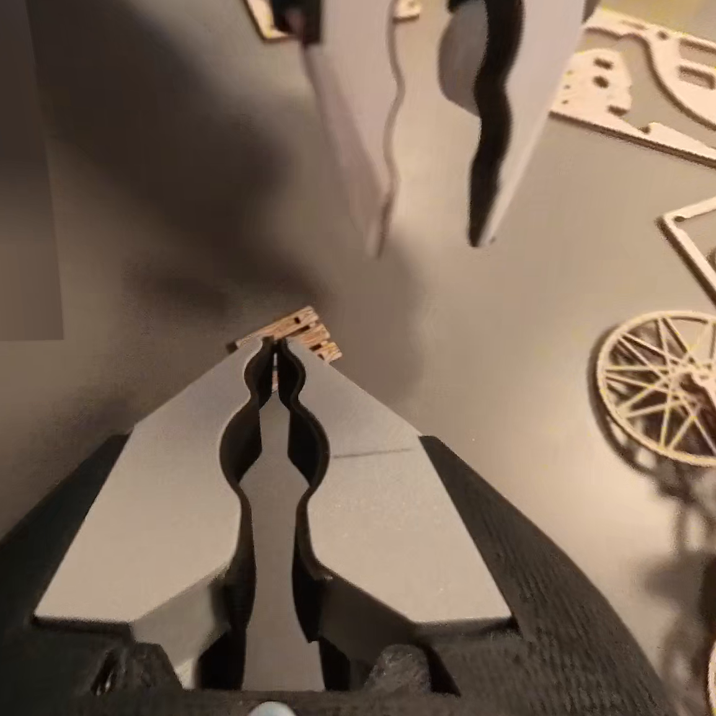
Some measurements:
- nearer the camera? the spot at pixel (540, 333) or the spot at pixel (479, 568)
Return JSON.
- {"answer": "spot at pixel (479, 568)"}
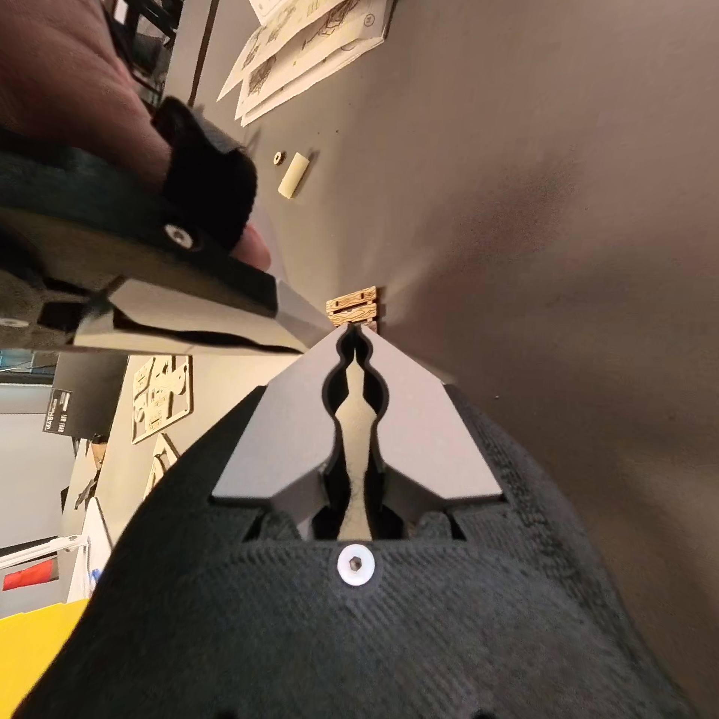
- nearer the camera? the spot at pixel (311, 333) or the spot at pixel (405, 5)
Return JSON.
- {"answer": "spot at pixel (311, 333)"}
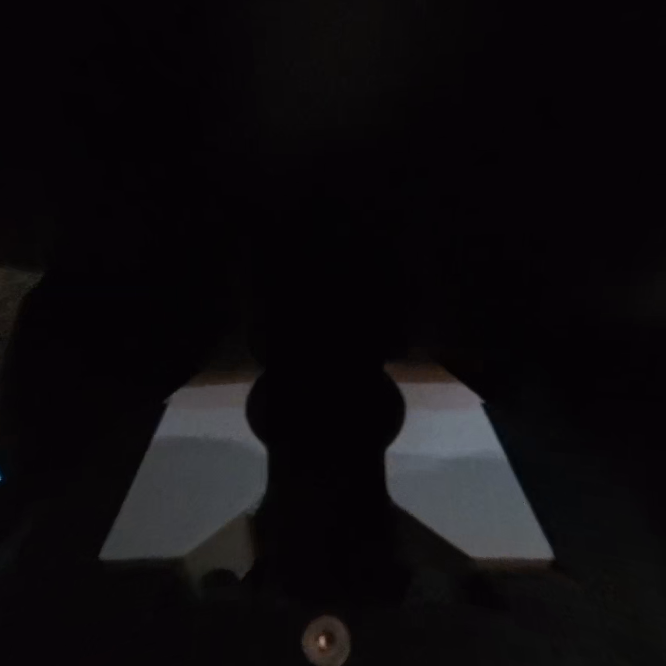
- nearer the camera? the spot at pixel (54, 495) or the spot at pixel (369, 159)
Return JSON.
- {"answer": "spot at pixel (369, 159)"}
